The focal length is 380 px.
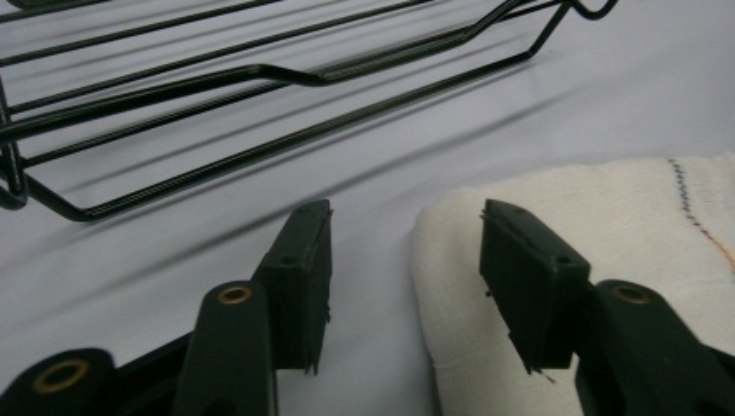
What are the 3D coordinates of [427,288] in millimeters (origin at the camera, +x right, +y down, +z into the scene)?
(19, 25, 117)

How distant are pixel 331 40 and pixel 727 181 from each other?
0.16 metres

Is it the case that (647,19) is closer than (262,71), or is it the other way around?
(262,71)

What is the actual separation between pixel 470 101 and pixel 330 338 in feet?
0.37

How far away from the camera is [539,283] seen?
70 millimetres

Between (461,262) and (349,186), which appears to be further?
(349,186)

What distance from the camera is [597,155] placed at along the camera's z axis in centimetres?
15.6

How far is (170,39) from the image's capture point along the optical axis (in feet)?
0.51

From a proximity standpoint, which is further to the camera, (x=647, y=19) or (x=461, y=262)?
(x=647, y=19)

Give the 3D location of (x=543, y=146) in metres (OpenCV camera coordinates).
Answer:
(0.073, -0.025, 0.154)

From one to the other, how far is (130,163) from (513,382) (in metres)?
0.14

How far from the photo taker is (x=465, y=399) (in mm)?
103

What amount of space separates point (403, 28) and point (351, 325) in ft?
0.45

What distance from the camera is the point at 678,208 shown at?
0.13 m

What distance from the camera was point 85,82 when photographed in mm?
141

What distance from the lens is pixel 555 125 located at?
160 millimetres

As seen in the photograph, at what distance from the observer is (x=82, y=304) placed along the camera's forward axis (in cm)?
10.8

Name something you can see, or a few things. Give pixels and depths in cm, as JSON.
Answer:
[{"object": "cloth", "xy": [607, 226], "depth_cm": 12.4}]
